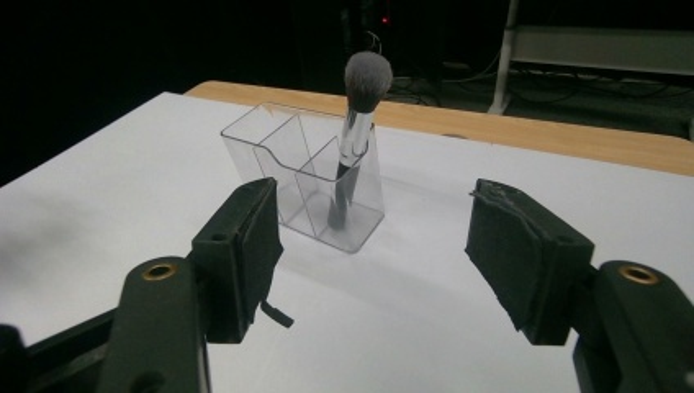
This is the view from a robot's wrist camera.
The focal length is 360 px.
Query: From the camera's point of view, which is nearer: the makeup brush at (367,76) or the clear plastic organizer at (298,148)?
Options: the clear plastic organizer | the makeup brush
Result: the makeup brush
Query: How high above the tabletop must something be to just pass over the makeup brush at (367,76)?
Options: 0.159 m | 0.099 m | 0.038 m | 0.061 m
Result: 0.159 m
